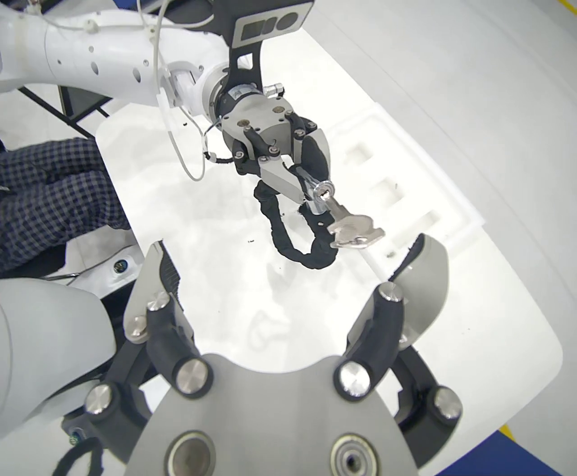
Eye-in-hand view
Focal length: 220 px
<question>What's the camera's distance to the surface at 229,94?</question>
<answer>0.226 m</answer>
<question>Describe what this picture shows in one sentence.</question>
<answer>A white robot arm holds a metal object and a black loop over a white table, seen from above another gripper with its jaws spread, with a person's checked clothing visible at the left.</answer>
<question>Determine whether the worktop at 216,288 is located at a distance greater than 0.9 m from the camera.</question>
<answer>nope</answer>
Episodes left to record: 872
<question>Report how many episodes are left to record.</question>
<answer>There are 872 episodes left to record.</answer>
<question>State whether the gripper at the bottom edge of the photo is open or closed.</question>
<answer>The gripper at the bottom edge is open.</answer>
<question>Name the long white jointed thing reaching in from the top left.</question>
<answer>A robot arm.</answer>
